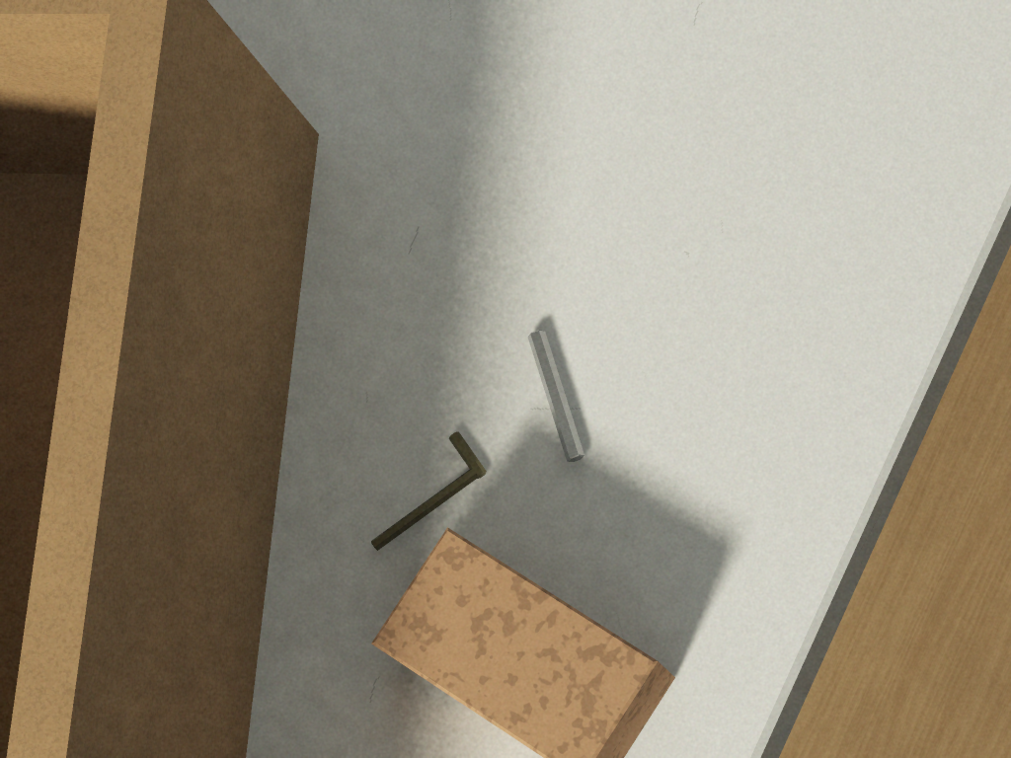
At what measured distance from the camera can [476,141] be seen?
0.72m

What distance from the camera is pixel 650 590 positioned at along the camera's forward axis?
0.68 metres

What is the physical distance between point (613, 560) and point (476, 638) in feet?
0.16

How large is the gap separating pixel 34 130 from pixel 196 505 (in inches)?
4.98

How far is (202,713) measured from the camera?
66.0 centimetres

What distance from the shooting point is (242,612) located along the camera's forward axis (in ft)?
2.25

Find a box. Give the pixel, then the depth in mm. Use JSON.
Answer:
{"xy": [521, 655], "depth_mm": 655}

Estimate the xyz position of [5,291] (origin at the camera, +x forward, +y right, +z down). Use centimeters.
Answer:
(74.1, -14.1, -2.5)

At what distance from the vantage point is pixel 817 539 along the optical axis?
0.68 meters

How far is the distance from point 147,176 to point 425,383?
0.12m

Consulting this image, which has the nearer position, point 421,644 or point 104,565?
point 104,565

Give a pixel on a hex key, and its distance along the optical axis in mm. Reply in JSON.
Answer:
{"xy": [438, 496], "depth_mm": 697}

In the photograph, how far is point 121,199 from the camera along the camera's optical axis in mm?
609

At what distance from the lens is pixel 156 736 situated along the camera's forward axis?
630mm

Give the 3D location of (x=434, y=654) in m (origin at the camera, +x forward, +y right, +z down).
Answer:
(0.660, -0.018, 0.069)

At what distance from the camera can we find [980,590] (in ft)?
4.99

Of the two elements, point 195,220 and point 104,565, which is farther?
point 195,220

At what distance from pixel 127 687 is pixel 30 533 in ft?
0.40

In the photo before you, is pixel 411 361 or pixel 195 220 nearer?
pixel 195 220
